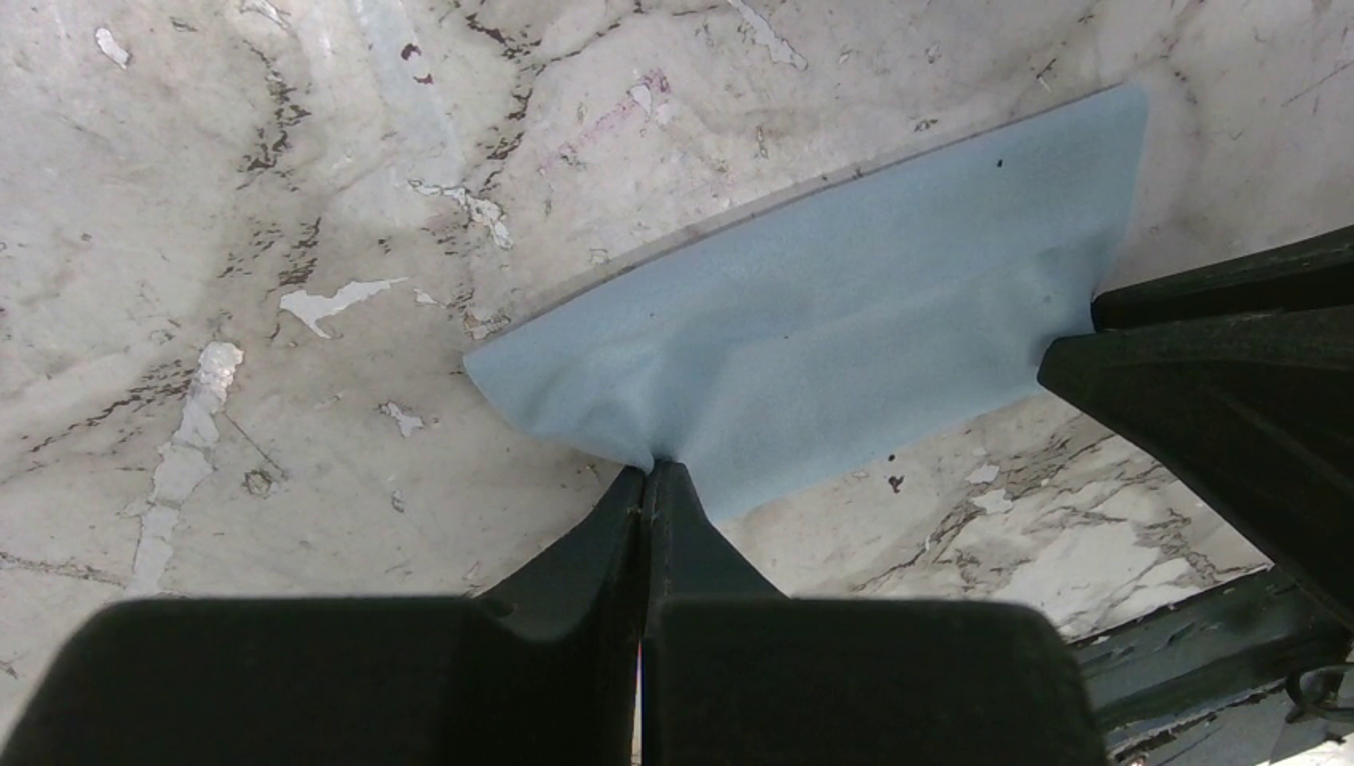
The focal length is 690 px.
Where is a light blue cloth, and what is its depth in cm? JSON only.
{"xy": [853, 319], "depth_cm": 14.5}
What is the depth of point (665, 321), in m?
0.134
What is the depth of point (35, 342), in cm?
11.2
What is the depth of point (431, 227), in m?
0.118
